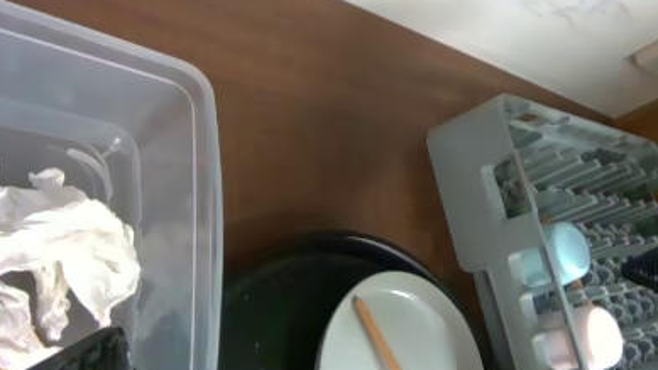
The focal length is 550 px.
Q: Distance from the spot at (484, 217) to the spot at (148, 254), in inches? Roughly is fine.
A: 13 inches
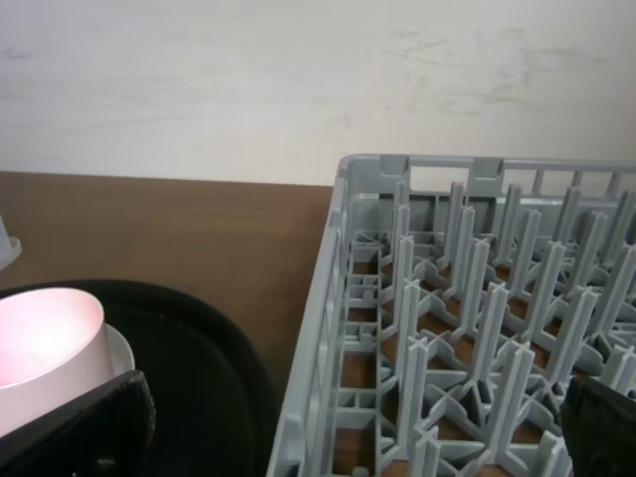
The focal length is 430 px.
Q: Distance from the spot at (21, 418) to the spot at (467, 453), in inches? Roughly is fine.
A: 9 inches
